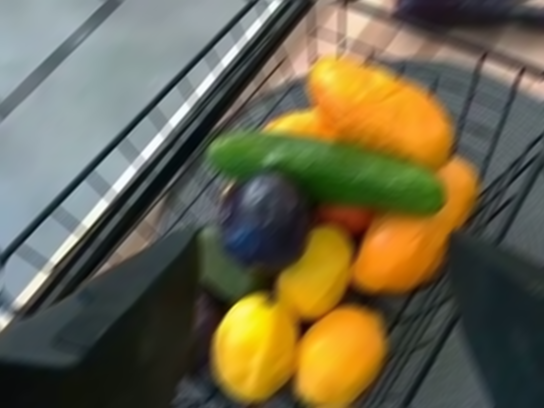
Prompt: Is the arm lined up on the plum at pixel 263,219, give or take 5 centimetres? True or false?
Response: False.

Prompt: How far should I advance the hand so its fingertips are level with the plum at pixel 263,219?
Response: 18 centimetres.

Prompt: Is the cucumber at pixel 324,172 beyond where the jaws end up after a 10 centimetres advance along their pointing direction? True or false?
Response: True.

